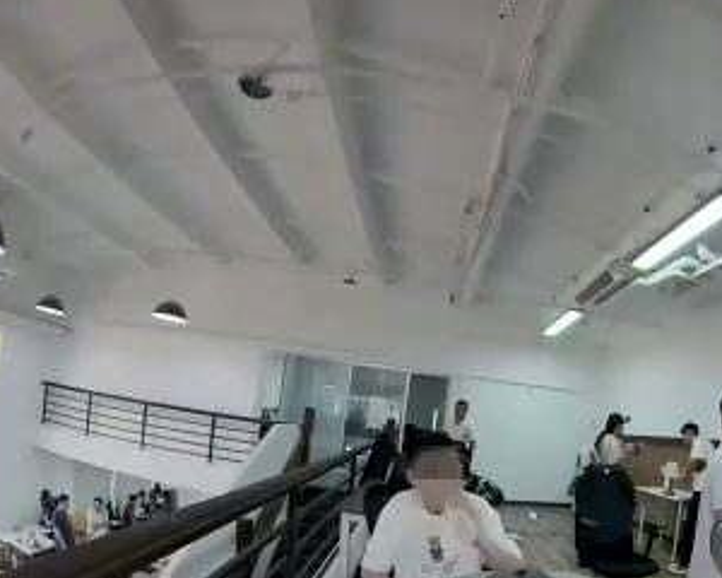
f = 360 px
For my depth test, please say which of pixel <530, 131> and pixel <557, 480> is the farther object.

Pixel <557, 480>

Find the depth of pixel <701, 229>. (in metres) Roughly is fine.

1.9 metres

Depth to pixel <215, 369>, please. (in metres) Roughly is fine.

5.9 metres

Range to pixel <222, 415>? (in metres) Roughly is fine.

5.6 metres

Pixel <265, 205> or pixel <203, 316>, farther from camera?

Pixel <203, 316>

Length of the straight line joining pixel <265, 205> and pixel <215, 369>? (in metres) Roughly is fine.

2.7 metres

